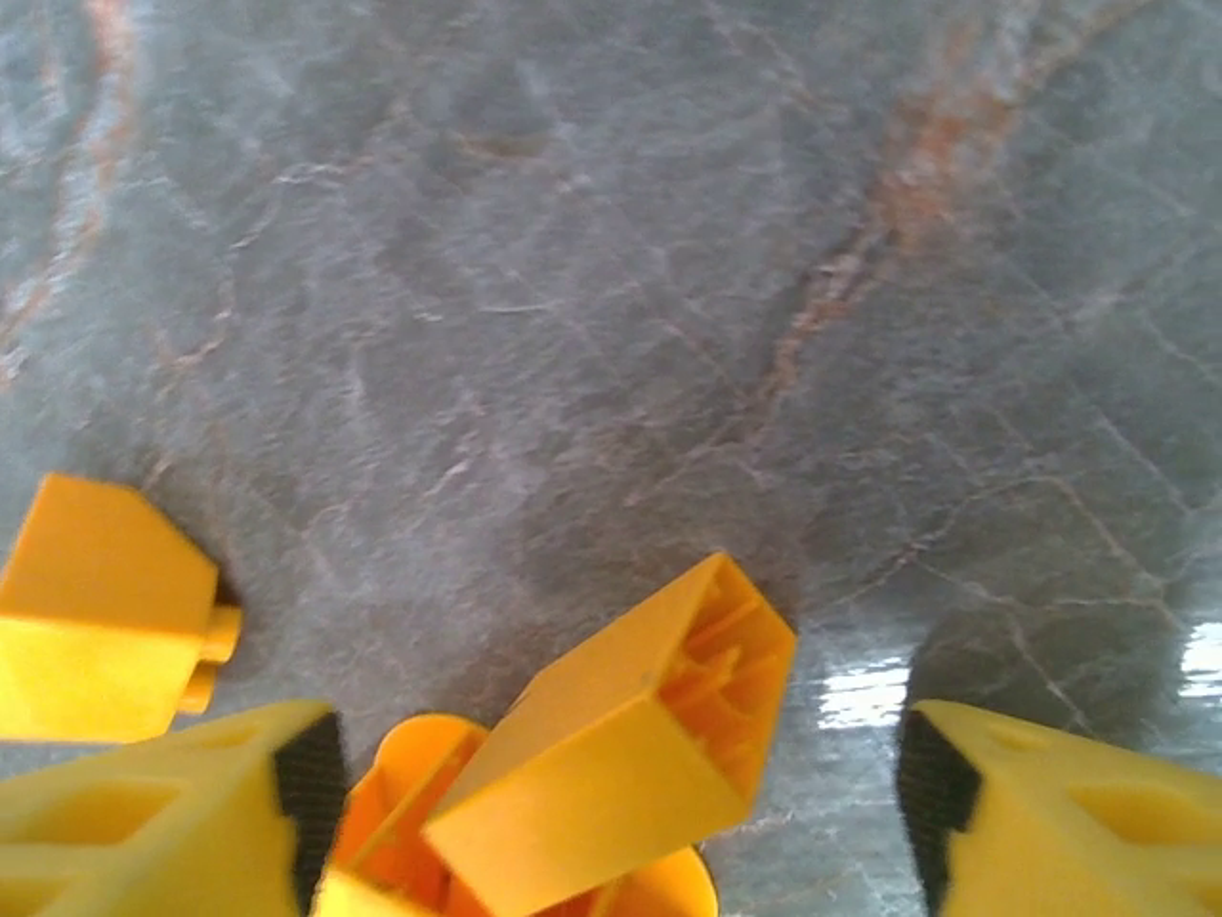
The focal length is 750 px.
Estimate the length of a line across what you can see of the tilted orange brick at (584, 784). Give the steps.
Physical size ≈ 4.9 cm
Opposite edges: (450, 876), (796, 640)
Size in the image = √((796 − 450)² + (876 − 640)²) = 419 px
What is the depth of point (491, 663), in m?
0.116
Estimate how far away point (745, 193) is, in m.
0.081
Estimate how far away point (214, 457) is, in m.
0.124
